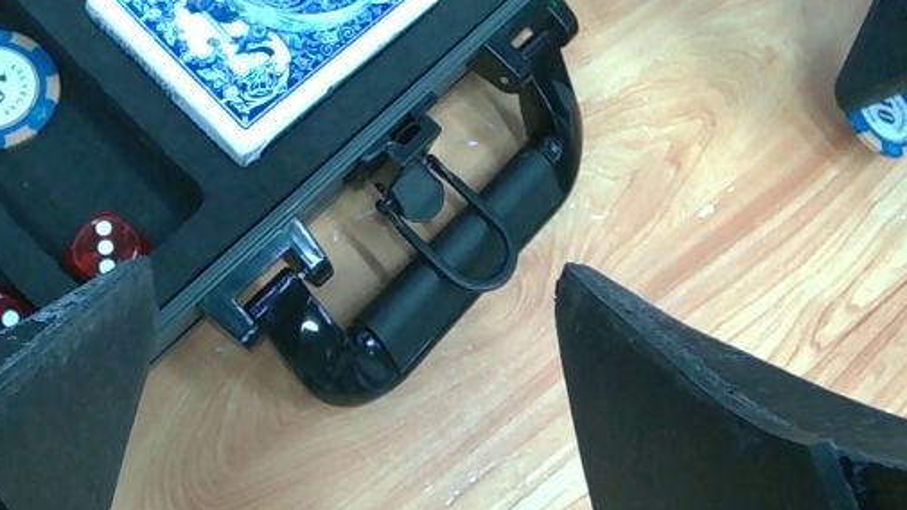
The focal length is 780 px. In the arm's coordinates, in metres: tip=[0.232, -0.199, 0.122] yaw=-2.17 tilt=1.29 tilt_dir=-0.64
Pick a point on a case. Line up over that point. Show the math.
Case: pixel (123, 158)
Going straight down, the gripper lands at: (312, 357)
Gap right in the image ~ -0.059 m
Gap up in the image ~ 0.054 m
Image right, in the arm's axes = (cos(yaw), sin(yaw)) = (cos(-2.17), sin(-2.17)) = (-0.564, -0.826)
Image up, in the arm's axes = (-sin(yaw), cos(yaw)) = (0.826, -0.564)
Move = gap right * image right + gap up * image up = -0.059 * (-0.564, -0.826) + 0.054 * (0.826, -0.564) = (0.078, 0.018) m
Target = tip + move = (0.232, -0.199) + (0.078, 0.018) = (0.310, -0.181) m
Length of the move = sqrt(0.078**2 + 0.018**2) = 0.080 m
Lined up to begin with (within 0.02 m)? 0.080 >= 0.02, so no
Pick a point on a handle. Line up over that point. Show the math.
Handle: pixel (351, 361)
Going straight down, the gripper lands at: (312, 357)
Gap right in the image ~ 0.012 m
Gap up in the image ~ 0.001 m
Image right, in the arm's axes = (cos(yaw), sin(yaw)) = (cos(-2.17), sin(-2.17)) = (-0.564, -0.826)
Image up, in the arm's axes = (-sin(yaw), cos(yaw)) = (0.826, -0.564)
Move = gap right * image right + gap up * image up = 0.012 * (-0.564, -0.826) + 0.001 * (0.826, -0.564) = (-0.006, -0.010) m
Target = tip + move = (0.232, -0.199) + (-0.006, -0.010) = (0.226, -0.209) m
Length of the move = sqrt((-0.006)**2 + (-0.010)**2) = 0.012 m
Lined up to begin with (within 0.02 m)? 0.012 < 0.02, so yes
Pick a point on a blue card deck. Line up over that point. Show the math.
Blue card deck: pixel (245, 74)
Going straight down, the gripper lands at: (312, 357)
Gap right in the image ~ -0.025 m
Gap up in the image ~ 0.072 m
Image right, in the arm's axes = (cos(yaw), sin(yaw)) = (cos(-2.17), sin(-2.17)) = (-0.564, -0.826)
Image up, in the arm's axes = (-sin(yaw), cos(yaw)) = (0.826, -0.564)
Move = gap right * image right + gap up * image up = -0.025 * (-0.564, -0.826) + 0.072 * (0.826, -0.564) = (0.074, -0.020) m
Target = tip + move = (0.232, -0.199) + (0.074, -0.020) = (0.306, -0.219) m
Length of the move = sqrt(0.074**2 + (-0.020)**2) = 0.077 m
Lined up to begin with (within 0.02 m)? 0.077 >= 0.02, so no
